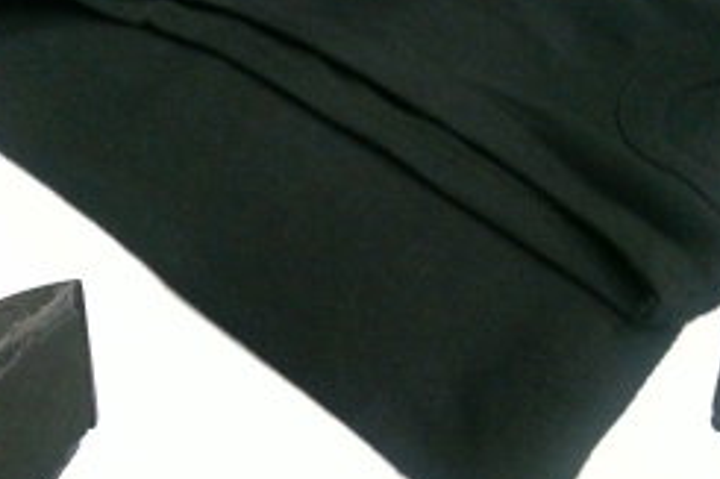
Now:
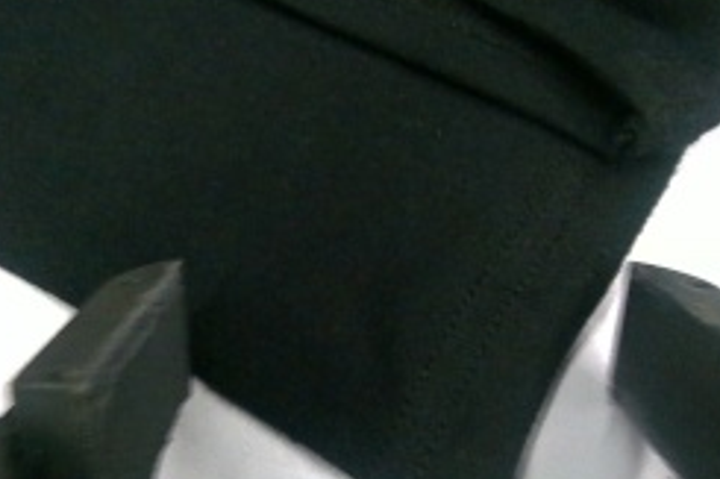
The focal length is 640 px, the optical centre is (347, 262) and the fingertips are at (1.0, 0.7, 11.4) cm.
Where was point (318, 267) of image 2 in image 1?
[428, 356]
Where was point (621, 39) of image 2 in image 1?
[648, 243]
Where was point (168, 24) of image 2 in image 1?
[336, 170]
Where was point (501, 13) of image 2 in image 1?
[567, 209]
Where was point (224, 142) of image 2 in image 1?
[368, 258]
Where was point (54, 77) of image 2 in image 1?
[252, 190]
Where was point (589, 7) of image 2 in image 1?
[627, 217]
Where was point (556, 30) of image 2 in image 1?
[604, 229]
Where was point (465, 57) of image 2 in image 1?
[540, 234]
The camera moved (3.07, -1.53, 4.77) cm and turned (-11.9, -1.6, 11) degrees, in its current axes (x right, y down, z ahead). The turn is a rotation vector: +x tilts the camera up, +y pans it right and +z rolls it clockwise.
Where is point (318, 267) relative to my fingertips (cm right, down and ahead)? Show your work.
In image 1: (428, 356)
Lens distortion: small
Corrected for the turn = (428, 356) rotated by (11.9, 1.6, -11) degrees = (449, 204)
Parallax in x = 449 - 318 = 131 px
Pixels from centre = 449 - 347 = 102 px
Depth = (focal length * move right - pixels from centre * move ahead) / parallax = (640 * 3.07 - 102 * 4.77) / 131 = (1964.8 - 486.54) / 131 = 1478.26 / 131 = 11.3 cm
Right of the camera = (x - centre x) * depth / focal length = (318 - 347) * 11.3 / 640 = -0.5 cm
Down from the camera = (y - centre y) * depth / focal length = (267 - 262) * 11.3 / 640 = 0.1 cm
From the fingertips = (right, down, depth) - fingertips = (-0.5, 0.1, 11.3) - (1.0, 0.7, 11.4) = (-1.5, -0.6, -0.1) cm
If I closed now, would that point be between the fingertips? yes
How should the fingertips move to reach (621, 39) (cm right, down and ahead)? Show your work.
In image 1: (648, 243)
Lens distortion: small
Corrected for the turn = (648, 243) rotated by (11.9, 1.6, -11) degrees = (659, 44)
Parallax in x = 659 - 621 = 38 px
Pixels from centre = 659 - 347 = 312 px
Depth = (focal length * move right - pixels from centre * move ahead) / parallax = (640 * 3.07 - 312 * 4.77) / 38 = (1964.8 - 1488.24) / 38 = 476.56 / 38 = 12.5 cm
Right of the camera = (x - centre x) * depth / focal length = (621 - 347) * 12.5 / 640 = 5.4 cm
Down from the camera = (y - centre y) * depth / focal length = (39 - 262) * 12.5 / 640 = -4.4 cm
From the fingertips = (right, down, depth) - fingertips = (5.4, -4.4, 12.5) - (1.0, 0.7, 11.4) = (4.4, -5.1, 1.1) cm
If I closed now, would that point be between the fingertips? no
